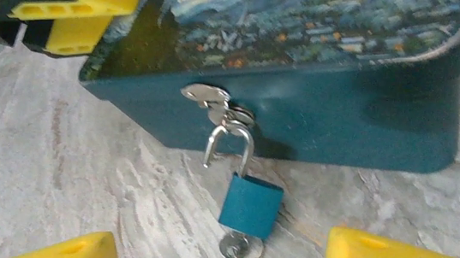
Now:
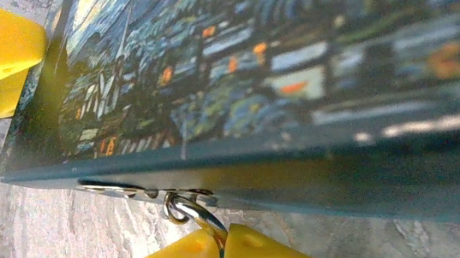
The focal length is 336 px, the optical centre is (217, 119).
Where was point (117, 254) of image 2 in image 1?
[117, 203]
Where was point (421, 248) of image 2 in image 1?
[374, 188]
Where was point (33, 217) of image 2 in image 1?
out of view
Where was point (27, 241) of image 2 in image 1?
out of view
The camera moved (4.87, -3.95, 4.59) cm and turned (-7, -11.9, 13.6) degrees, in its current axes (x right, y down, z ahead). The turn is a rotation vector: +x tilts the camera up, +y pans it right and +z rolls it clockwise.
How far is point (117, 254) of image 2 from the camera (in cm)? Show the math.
Match in image 1: (117, 203)
Lens distortion: small
With the camera's turn undone = (117, 203) rotated by (7, 11.9, -13.6) degrees = (207, 170)
Parallax in x = 207 - 117 = 90 px
Pixels from centre = 207 - 217 = -10 px
Depth = (focal length * move right - pixels from centre * move ahead) / parallax = (336 * 4.87 - (-10) * 4.59) / 90 = (1636.32 - (-45.9)) / 90 = 1682.22 / 90 = 18.7 cm
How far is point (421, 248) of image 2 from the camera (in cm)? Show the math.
Match in image 1: (374, 188)
Lens distortion: small
With the camera's turn undone = (374, 188) rotated by (7, 11.9, -13.6) degrees = (476, 100)
Parallax in y = 100 - 248 = -148 px
Pixels from centre = 100 - 119 = -19 px
Depth = (focal length * move down - pixels from centre * move ahead) / parallax = (336 * (-3.95) - (-19) * 4.59) / (-148) = (-1327.2 - (-87.21)) / (-148) = -1239.99 / (-148) = 8.4 cm
